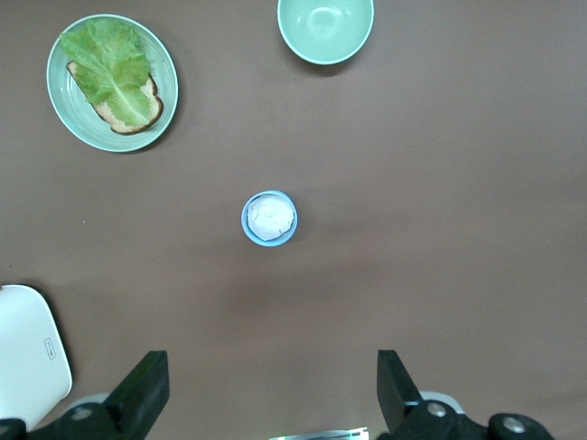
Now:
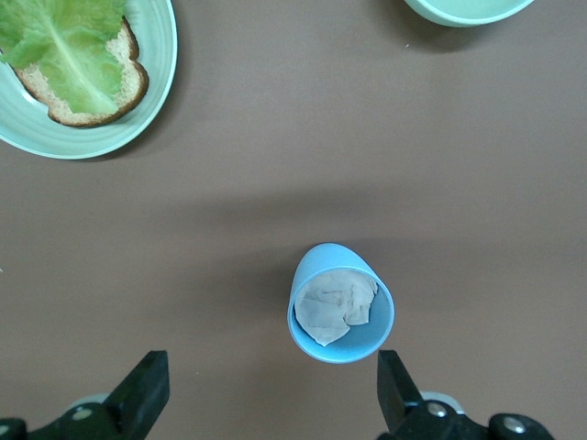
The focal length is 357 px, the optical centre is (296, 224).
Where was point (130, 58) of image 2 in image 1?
[153, 94]
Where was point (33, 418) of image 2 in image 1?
[104, 315]
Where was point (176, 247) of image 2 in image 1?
[184, 200]
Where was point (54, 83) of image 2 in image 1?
[115, 111]
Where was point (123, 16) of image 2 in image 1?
[148, 73]
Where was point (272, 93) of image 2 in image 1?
[233, 107]
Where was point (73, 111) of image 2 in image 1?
[126, 125]
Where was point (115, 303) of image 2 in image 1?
[150, 238]
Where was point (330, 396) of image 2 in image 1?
[285, 292]
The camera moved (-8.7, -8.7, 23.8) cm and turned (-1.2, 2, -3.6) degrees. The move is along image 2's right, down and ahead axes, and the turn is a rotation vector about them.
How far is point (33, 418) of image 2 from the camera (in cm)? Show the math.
Same point in image 1: (104, 315)
Lens distortion: small
With the camera's turn undone = (104, 315) rotated by (1.2, -2, 3.6) degrees = (83, 296)
Shift in y = 296 - 418 = -122 px
Pixels from centre = 296 - 224 = 72 px
Depth = (focal length * move down - pixels from centre * move ahead) / shift = (357 * (-8.7) - 72 * 23.8) / (-122) = (-3105.9 - 1713.6) / (-122) = -4819.5 / (-122) = 39.5 cm
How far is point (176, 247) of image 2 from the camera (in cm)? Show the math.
Same point in image 1: (184, 200)
Lens distortion: small
With the camera's turn undone = (184, 200) rotated by (1.2, -2, 3.6) degrees = (172, 185)
Shift in y = 185 - 247 = -62 px
Pixels from centre = 185 - 224 = -39 px
Depth = (focal length * move down - pixels from centre * move ahead) / shift = (357 * (-8.7) - (-39) * 23.8) / (-62) = (-3105.9 - (-928.2)) / (-62) = -2177.7 / (-62) = 35.1 cm
